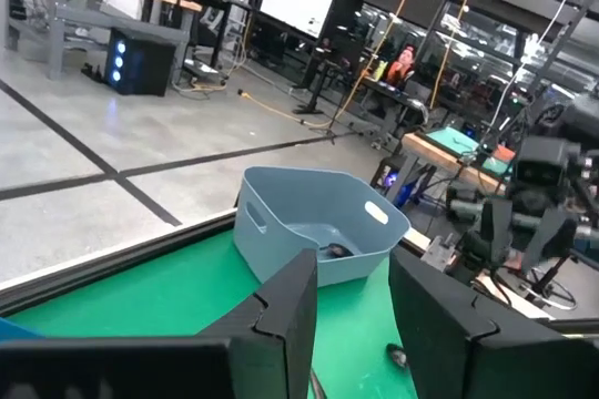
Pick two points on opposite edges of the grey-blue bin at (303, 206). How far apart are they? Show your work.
Actual size ≈ 28.0 cm
Edge pixels: (236, 221), (404, 234)
Size in pixels = √((404 - 236)² + (234 - 221)²) = 169 px
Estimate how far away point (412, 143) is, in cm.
193.2
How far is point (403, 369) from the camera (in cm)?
48.2
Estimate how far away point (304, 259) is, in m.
0.096
